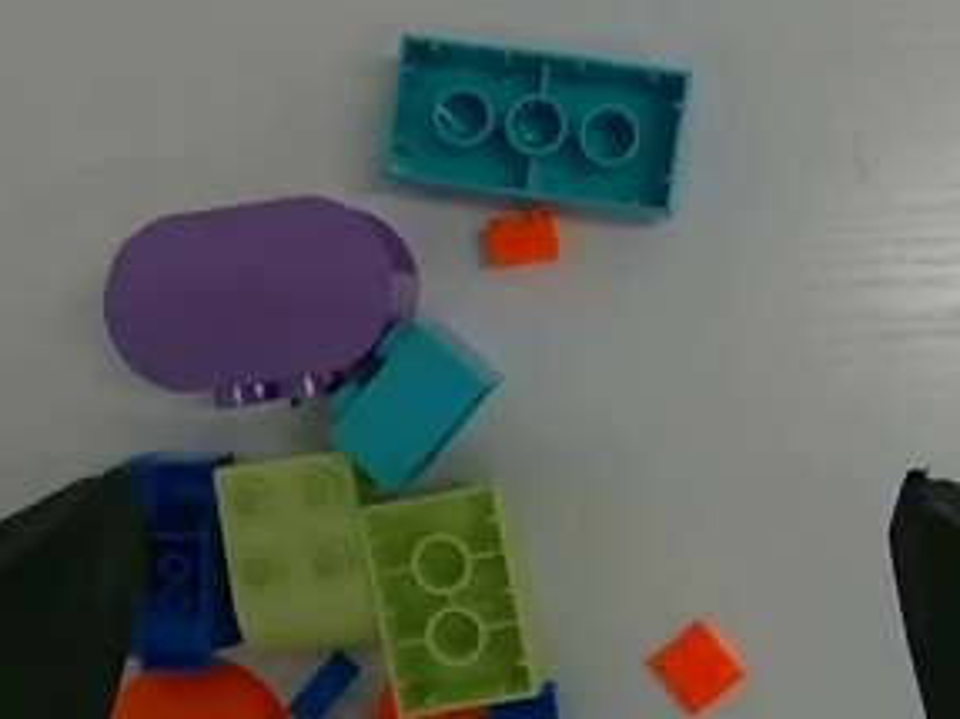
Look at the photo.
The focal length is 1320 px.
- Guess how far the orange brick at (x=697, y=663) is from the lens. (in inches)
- Depth: 11.9 in.
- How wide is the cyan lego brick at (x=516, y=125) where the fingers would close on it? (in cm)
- Probably around 3.1 cm.
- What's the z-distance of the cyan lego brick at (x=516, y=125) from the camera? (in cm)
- Approximately 28.8 cm.
